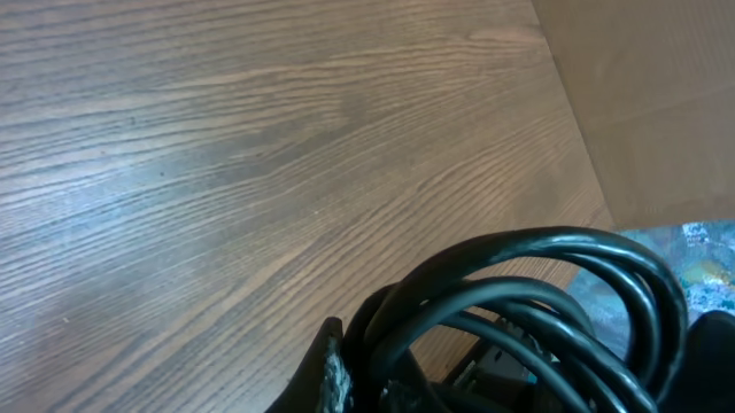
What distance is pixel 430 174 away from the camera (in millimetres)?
453

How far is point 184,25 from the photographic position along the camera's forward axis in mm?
308

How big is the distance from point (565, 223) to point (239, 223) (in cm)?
55.0

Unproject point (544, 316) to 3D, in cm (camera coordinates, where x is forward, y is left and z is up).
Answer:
(8.5, -4.0, -2.5)

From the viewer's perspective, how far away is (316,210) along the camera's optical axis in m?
0.352

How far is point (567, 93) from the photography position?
725 millimetres

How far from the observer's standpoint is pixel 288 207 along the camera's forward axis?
1.102ft

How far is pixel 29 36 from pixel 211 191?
0.495 ft

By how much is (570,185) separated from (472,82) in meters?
0.285

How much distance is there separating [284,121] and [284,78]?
43 mm

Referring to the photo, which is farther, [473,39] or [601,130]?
[601,130]

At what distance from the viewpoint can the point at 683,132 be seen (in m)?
0.620

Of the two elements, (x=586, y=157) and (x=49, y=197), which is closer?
(x=49, y=197)

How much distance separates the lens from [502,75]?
1.952 feet

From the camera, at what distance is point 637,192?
70.1cm

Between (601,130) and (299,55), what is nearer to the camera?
(299,55)

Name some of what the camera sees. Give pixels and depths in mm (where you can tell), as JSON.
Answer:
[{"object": "table", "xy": [231, 138], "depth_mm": 315}, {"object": "cables", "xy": [540, 288]}]

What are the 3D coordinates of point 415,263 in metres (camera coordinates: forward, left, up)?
(0.414, -0.051, -0.062)
